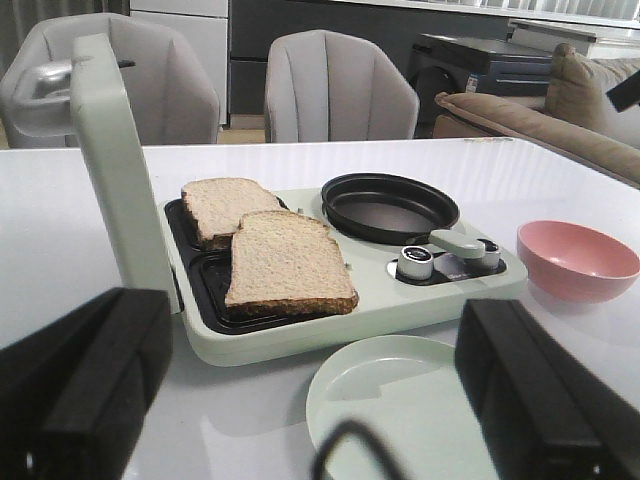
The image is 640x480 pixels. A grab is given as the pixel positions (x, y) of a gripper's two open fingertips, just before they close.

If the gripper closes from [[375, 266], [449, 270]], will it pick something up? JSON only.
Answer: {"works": false, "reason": "blocked"}

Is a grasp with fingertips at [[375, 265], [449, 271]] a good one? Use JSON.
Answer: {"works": false, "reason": "blocked"}

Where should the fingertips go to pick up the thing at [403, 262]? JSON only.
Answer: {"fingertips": [[396, 249], [430, 290]]}

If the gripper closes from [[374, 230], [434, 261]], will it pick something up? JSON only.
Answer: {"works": false, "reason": "finger_hits_object"}

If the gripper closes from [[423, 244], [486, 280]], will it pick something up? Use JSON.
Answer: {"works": true}

